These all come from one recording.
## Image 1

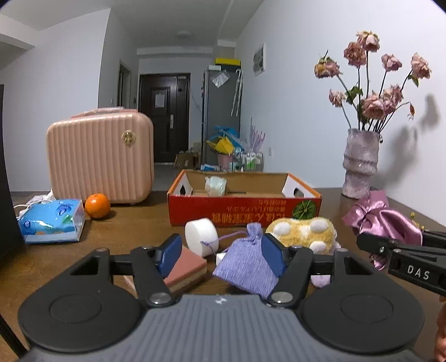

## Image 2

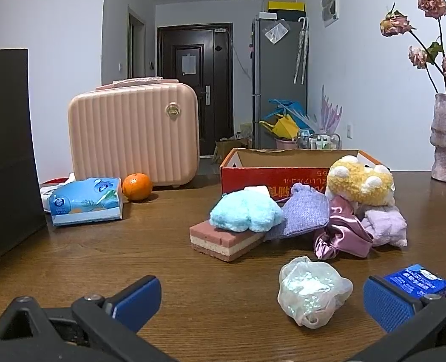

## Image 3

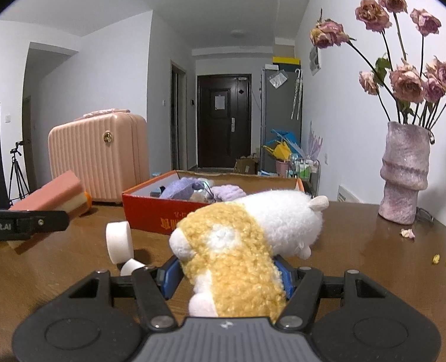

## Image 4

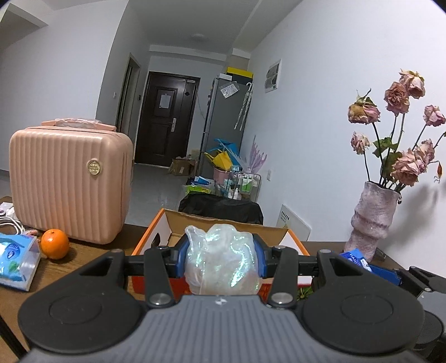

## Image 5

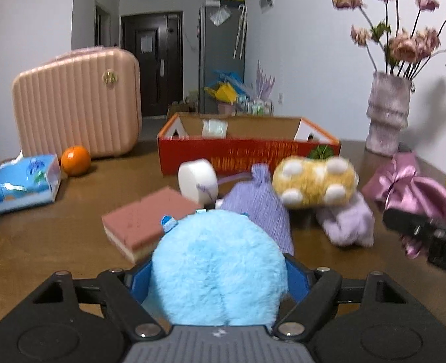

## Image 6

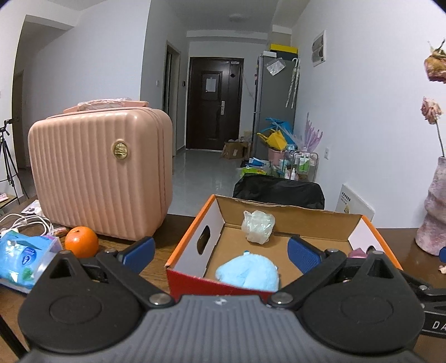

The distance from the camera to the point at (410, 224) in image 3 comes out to 38.8 centimetres.
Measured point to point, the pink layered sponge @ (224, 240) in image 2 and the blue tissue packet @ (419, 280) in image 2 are 23.1 centimetres apart.
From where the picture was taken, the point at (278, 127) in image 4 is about 181.3 centimetres away.
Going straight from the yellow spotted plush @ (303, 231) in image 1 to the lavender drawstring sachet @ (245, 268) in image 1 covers 9.1 centimetres.
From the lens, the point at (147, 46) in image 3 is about 238.9 centimetres away.
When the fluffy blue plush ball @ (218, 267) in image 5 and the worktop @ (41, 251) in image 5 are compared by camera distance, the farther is the worktop.
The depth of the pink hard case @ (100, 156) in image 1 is 44.7 centimetres.
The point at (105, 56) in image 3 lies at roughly 245.9 centimetres from the camera.
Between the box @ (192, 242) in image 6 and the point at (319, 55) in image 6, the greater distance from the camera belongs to the point at (319, 55) in image 6.
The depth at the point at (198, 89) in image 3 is 458.7 centimetres.
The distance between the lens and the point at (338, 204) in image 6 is 129.0 centimetres.
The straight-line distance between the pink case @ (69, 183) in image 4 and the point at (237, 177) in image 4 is 175.9 centimetres.
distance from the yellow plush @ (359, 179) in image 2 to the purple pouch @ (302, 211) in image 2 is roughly 9.8 centimetres
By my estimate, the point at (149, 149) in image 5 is 55.5 centimetres from the camera.
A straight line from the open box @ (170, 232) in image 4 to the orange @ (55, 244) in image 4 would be 28.3 centimetres long.
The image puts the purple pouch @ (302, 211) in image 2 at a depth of 41.0 centimetres.
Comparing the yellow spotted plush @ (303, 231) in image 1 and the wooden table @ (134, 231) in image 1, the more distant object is the wooden table.
